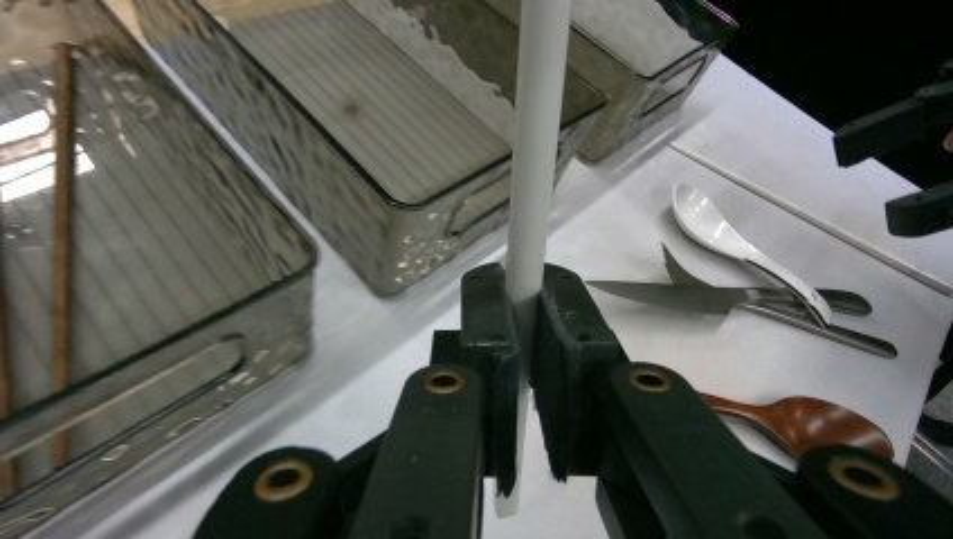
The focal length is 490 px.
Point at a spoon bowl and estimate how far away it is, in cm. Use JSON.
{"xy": [805, 423], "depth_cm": 26.2}
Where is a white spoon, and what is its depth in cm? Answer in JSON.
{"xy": [700, 218], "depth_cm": 33.8}
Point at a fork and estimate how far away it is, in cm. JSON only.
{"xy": [790, 313], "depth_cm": 31.9}
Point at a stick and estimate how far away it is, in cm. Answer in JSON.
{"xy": [533, 84], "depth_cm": 7.3}
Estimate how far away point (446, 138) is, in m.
0.333
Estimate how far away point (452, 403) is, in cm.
6.6
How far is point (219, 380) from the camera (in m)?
0.184
